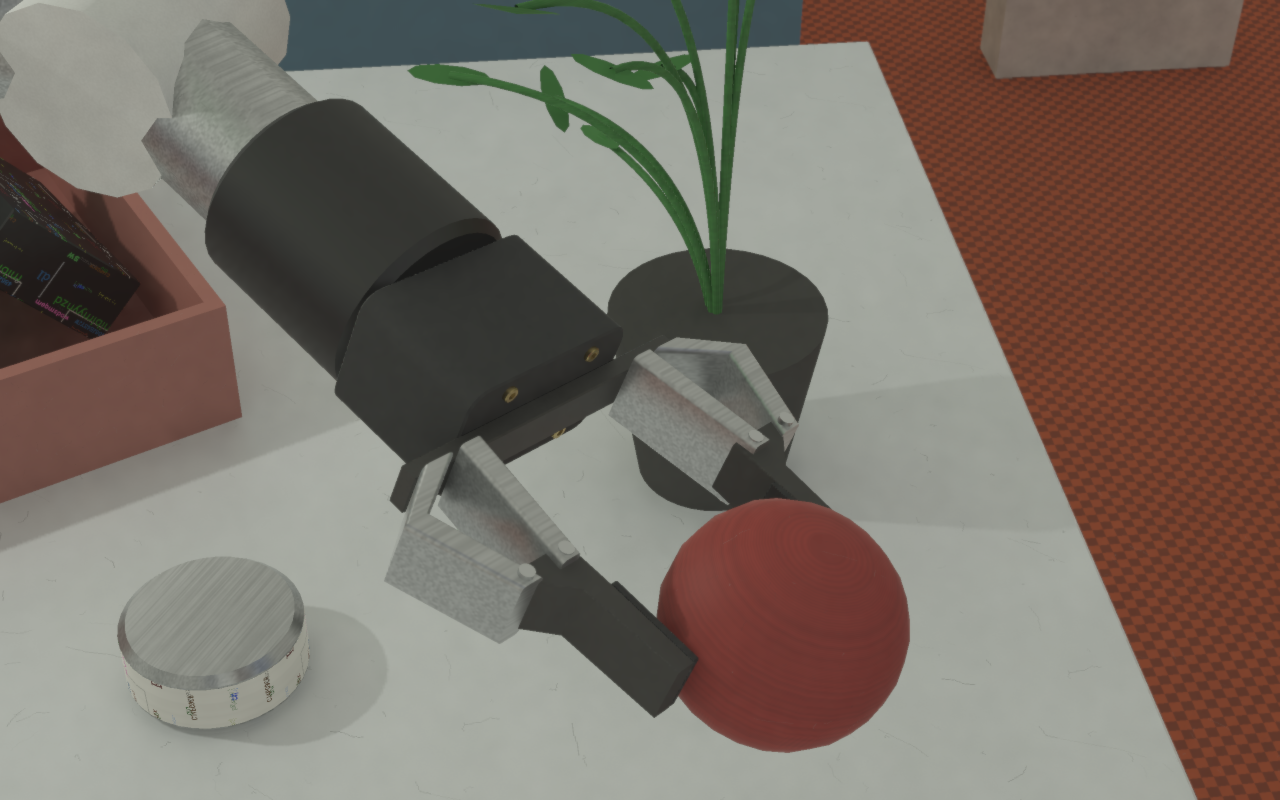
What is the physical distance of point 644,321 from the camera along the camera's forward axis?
98.7 centimetres

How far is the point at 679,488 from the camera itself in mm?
1020

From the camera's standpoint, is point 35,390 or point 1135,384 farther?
point 1135,384

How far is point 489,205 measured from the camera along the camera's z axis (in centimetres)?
124.5

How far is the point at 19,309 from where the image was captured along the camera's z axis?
45.27 inches

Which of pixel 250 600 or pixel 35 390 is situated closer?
pixel 250 600

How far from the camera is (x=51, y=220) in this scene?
1.084 m

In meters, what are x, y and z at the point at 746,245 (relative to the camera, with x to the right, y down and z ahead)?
(0.065, -0.094, 1.214)

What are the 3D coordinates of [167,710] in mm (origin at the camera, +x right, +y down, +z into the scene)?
(-213, 140, 899)

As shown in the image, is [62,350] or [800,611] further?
[62,350]

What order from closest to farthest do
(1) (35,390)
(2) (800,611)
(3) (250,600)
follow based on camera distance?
1. (2) (800,611)
2. (3) (250,600)
3. (1) (35,390)

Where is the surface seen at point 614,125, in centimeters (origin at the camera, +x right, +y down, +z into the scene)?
(-1.2, -13.2, 96.1)

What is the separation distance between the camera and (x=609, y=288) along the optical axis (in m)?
1.178

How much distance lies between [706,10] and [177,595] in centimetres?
90.7

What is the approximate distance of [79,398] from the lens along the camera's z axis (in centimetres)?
101.6

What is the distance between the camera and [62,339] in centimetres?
112.8

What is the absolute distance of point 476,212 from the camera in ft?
1.894

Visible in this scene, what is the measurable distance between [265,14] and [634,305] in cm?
39.1

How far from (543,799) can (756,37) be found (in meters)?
0.969

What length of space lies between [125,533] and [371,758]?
0.202m

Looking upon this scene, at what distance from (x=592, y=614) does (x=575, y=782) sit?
39.2 cm

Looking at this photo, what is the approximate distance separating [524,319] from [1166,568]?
154.8 cm

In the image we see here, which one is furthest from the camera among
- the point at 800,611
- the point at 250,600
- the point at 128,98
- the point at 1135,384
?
the point at 1135,384
